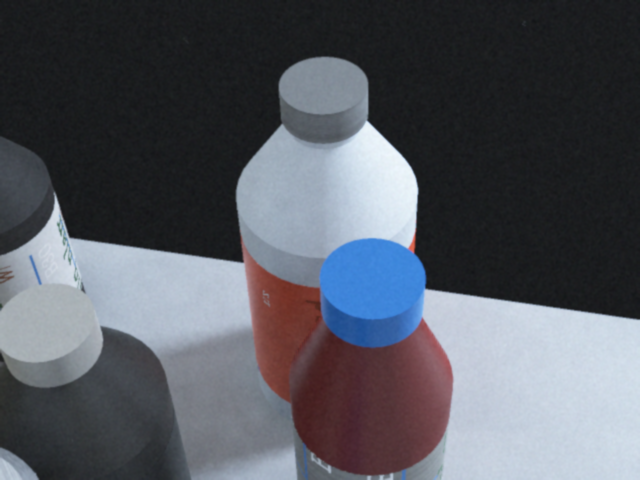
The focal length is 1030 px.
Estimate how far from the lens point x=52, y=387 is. 312 mm.
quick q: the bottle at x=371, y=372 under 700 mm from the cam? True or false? True.
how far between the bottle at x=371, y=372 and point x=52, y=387 97 mm.
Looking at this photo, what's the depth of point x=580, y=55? 799 mm.
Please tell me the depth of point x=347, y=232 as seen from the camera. 358 mm.
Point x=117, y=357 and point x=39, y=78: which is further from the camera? Point x=39, y=78.
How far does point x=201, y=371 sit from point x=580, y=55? 466 mm.
